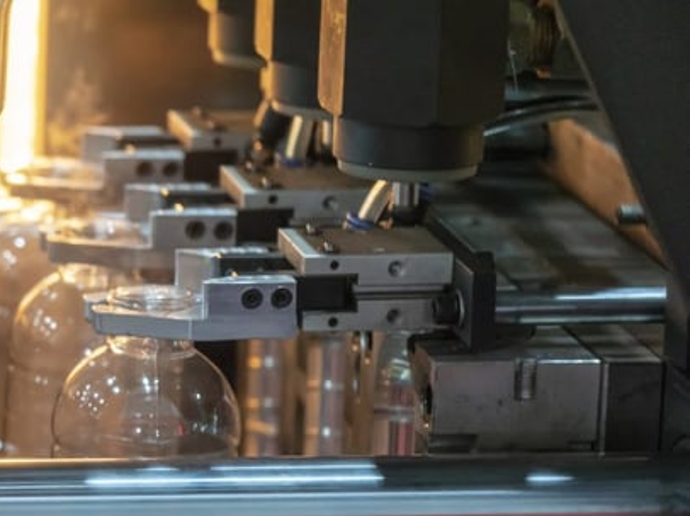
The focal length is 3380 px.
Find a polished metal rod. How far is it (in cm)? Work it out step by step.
Position in the image: (582, 306)
Opposite edges: (495, 308), (663, 304)
Size in the image = sqrt((663 - 495)**2 + (308 - 304)**2) = 168 px
Real size ~ 7.6 cm
Depth = focal length * real size / size in the image = 3380 * 7.6 / 168 = 152.9 cm
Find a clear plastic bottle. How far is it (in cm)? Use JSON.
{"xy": [50, 364], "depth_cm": 188.6}
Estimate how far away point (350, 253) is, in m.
1.487
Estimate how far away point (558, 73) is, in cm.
159.1
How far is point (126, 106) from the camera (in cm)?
211.4
